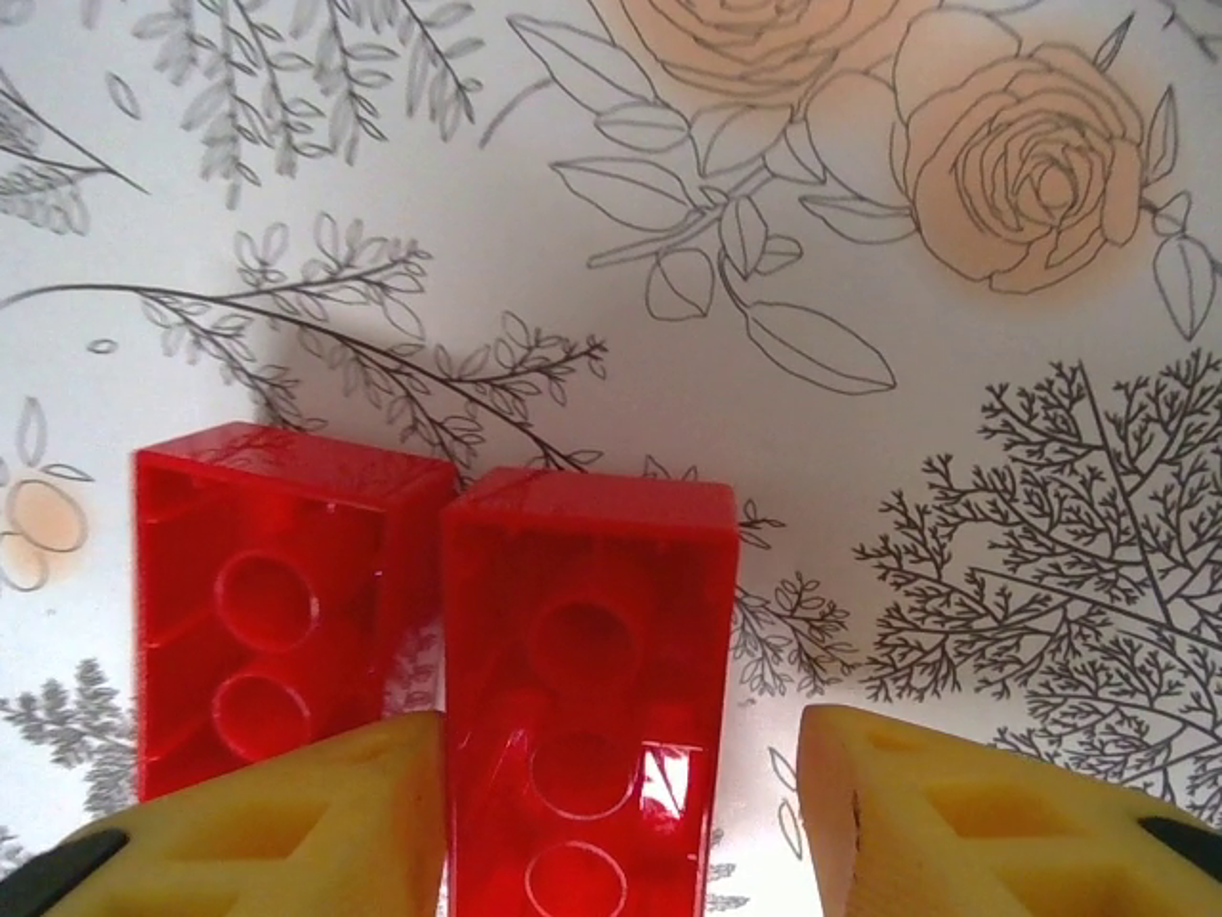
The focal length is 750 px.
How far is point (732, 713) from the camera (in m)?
0.107
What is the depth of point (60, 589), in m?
0.116
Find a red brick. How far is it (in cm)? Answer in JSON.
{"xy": [583, 688], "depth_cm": 8.5}
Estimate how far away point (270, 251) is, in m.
0.099
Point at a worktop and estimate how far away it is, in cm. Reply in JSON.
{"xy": [802, 249], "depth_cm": 9.1}
